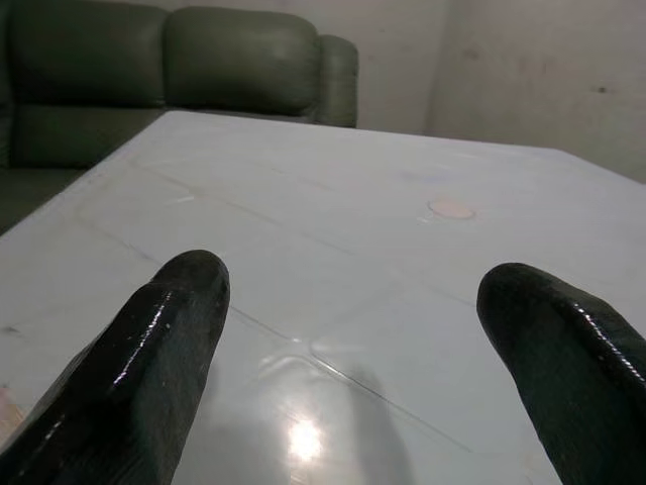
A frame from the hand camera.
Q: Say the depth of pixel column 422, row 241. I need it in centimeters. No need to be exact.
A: That's 38 centimeters.
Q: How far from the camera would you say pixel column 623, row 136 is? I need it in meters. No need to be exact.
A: 0.84 meters, roughly.
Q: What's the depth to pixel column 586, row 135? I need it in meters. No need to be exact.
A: Roughly 0.91 meters.
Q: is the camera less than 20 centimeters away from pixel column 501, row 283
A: yes
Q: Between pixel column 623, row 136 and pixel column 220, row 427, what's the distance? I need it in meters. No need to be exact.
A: Approximately 0.97 meters.
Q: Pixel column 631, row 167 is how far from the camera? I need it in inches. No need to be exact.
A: About 32 inches from the camera.
